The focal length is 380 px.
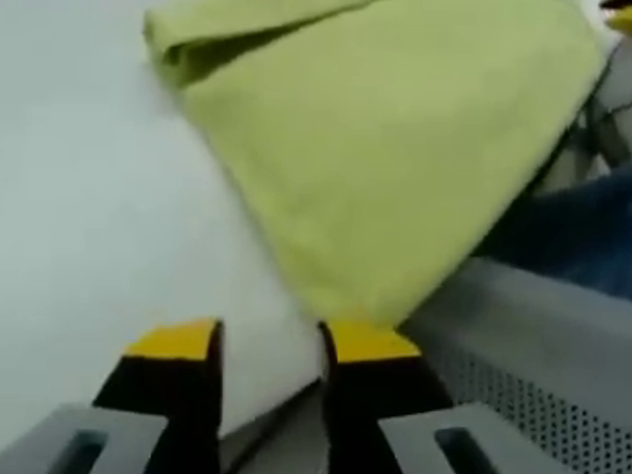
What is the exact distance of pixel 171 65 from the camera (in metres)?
0.145

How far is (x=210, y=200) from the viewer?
0.155 metres

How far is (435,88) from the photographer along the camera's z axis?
0.607ft

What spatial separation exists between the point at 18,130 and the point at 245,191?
0.113m

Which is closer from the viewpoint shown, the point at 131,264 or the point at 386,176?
the point at 131,264

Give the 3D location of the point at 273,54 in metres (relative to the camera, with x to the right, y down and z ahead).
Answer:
(-0.019, -0.085, 0.163)

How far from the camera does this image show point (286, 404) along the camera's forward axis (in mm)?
158

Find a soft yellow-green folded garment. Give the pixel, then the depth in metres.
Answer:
(395,108), 0.176 metres

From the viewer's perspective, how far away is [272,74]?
162mm

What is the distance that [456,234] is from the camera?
0.177m

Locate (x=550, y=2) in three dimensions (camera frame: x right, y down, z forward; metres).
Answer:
(0.216, -0.187, 0.241)

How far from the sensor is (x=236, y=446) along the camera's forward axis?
0.151 meters

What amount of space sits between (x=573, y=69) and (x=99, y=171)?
12.92 inches

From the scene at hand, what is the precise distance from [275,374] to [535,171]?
183 millimetres

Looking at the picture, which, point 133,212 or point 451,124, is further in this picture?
point 451,124

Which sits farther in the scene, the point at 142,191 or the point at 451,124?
the point at 451,124

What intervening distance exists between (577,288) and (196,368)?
162mm

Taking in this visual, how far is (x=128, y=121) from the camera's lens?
148 millimetres
